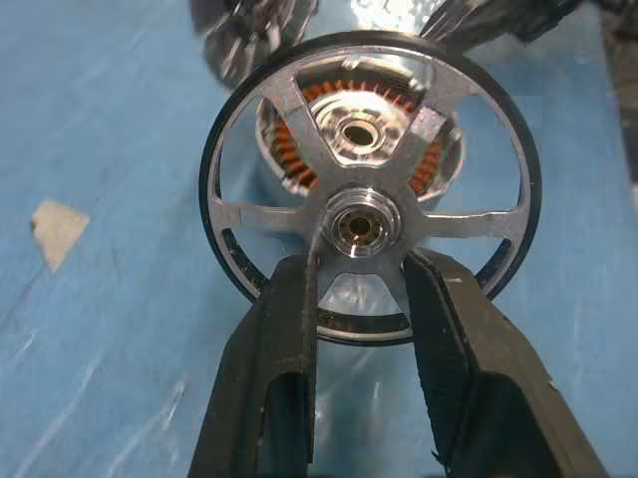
the depth at the small pale scrap located at (56, 224) in m? 0.171 m
For the point at (120, 114) and the point at (43, 286), whose distance to the camera is larger? the point at (120, 114)
From the camera's point of view, is the point at (169, 447) or the point at (593, 30) farther away? the point at (593, 30)
what's the real distance the small pale scrap located at (56, 224) to the point at (120, 114)
In m, please. 0.070 m
Ranking the point at (229, 61) and the point at (94, 193) by distance from the camera, which comes out farther? the point at (94, 193)
I'm checking: the point at (433, 423) further than 0.1 m from the camera? Return a boolean. false
How far would I have to move to get from the point at (593, 30) to the point at (433, 423) in a straight line in m? 0.375 m
The point at (229, 61) and the point at (94, 193): distance in m? 0.095 m
